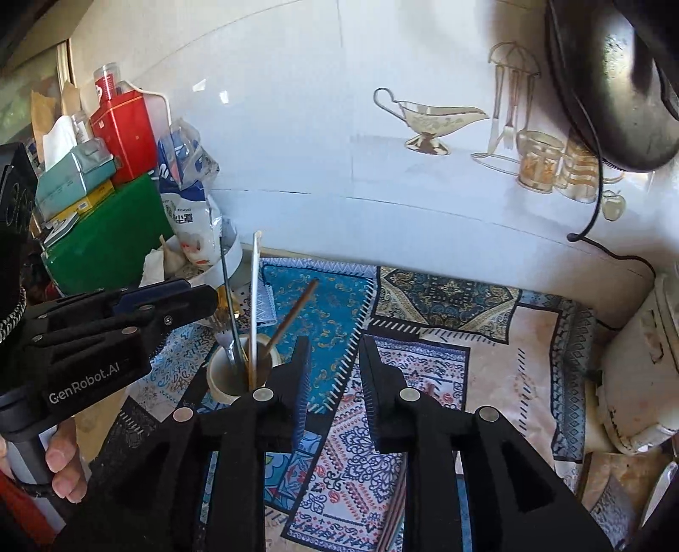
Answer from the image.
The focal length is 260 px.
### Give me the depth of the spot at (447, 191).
29.8 centimetres

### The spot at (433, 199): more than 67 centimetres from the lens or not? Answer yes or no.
No

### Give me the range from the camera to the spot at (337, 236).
42.3 centimetres

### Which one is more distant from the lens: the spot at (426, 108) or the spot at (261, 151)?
The spot at (261, 151)

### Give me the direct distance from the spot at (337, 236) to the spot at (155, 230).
38.5 centimetres

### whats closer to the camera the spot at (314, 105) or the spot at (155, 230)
The spot at (314, 105)

